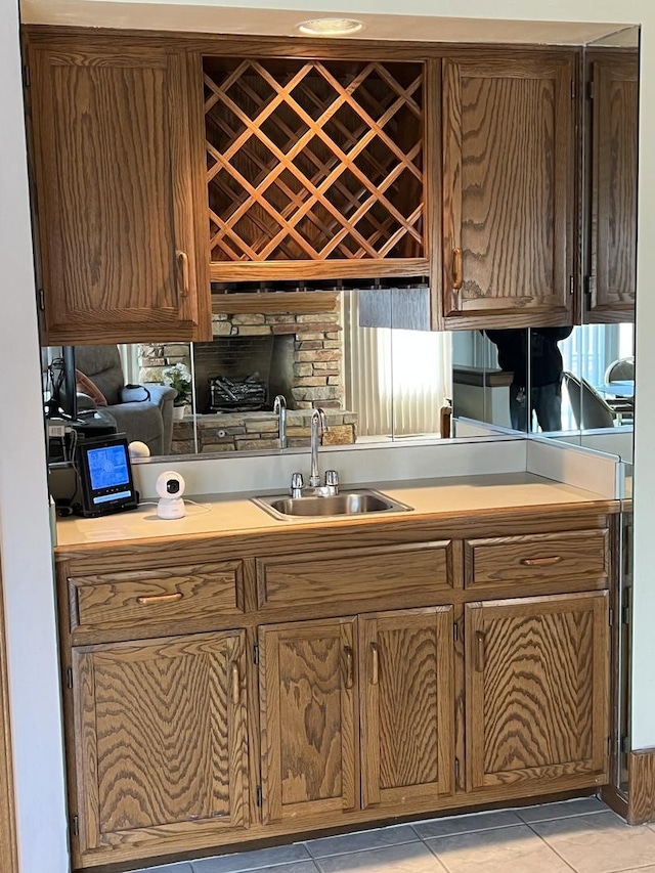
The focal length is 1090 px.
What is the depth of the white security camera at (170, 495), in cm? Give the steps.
Endpoints: (169, 471), (171, 520)
Actual span ≈ 13.8 cm
Span in pixels = √((171 - 169)² + (520 - 471)²) = 49 px
Depth = focal length · actual span / span in pixels = 1090 · 13.8 / 49 = 307.0 cm
